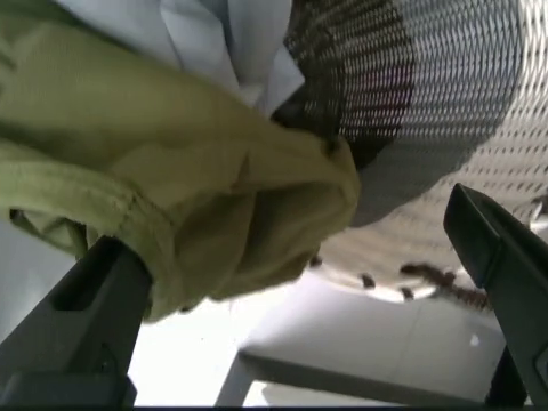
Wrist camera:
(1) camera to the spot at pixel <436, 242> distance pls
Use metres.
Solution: About 0.290 metres from the camera.
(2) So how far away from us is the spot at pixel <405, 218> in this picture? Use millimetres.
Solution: Close to 356 millimetres.
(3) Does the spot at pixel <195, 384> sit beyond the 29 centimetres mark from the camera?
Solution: yes
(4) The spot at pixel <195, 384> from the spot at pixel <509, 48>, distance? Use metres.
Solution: Roughly 0.726 metres.
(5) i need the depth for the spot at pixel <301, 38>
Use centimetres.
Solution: Roughly 57.8 centimetres from the viewpoint.
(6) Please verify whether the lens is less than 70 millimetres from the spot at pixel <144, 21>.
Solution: no
